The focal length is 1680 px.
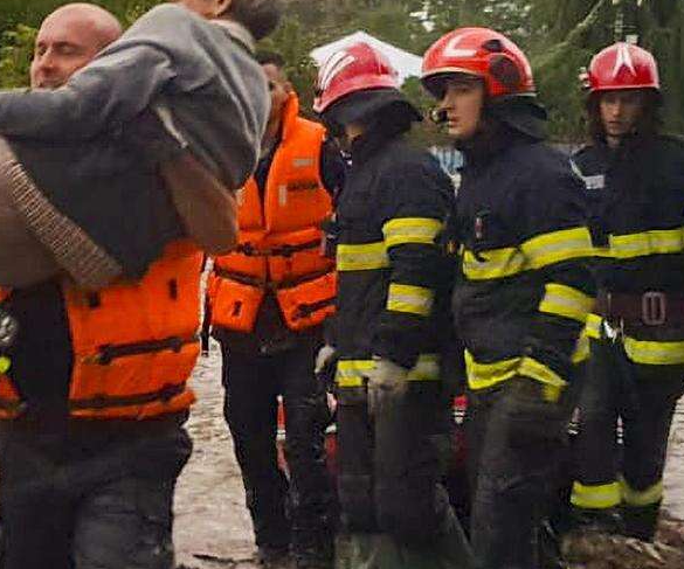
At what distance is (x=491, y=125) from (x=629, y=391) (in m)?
1.73

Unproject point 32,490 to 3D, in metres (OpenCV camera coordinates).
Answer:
(-0.71, 0.47, 3.80)

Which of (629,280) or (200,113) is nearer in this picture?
(200,113)

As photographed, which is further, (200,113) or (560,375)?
(560,375)

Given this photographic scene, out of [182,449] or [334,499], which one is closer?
[182,449]

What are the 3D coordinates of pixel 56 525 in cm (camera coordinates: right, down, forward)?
(-66, 56, 385)

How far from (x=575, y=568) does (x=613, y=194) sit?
1.50 metres

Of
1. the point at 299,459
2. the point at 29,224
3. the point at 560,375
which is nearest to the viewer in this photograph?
the point at 29,224

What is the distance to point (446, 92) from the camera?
5408 mm

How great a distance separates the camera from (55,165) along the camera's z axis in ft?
11.4

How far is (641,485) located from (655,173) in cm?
124

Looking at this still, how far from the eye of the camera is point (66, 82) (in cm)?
399

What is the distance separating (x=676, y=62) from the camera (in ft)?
126

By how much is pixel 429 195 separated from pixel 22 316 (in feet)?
7.29

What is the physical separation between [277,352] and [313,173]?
71 cm

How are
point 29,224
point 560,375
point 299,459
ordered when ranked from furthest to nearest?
point 299,459, point 560,375, point 29,224

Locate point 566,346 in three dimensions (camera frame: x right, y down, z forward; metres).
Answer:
(0.69, 0.19, 5.17)

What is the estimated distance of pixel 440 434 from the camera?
5.87 metres

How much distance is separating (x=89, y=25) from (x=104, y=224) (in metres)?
0.75

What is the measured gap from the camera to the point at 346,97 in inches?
233

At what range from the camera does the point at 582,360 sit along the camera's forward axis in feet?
17.2

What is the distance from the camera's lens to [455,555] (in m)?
5.91

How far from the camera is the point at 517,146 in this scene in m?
5.43
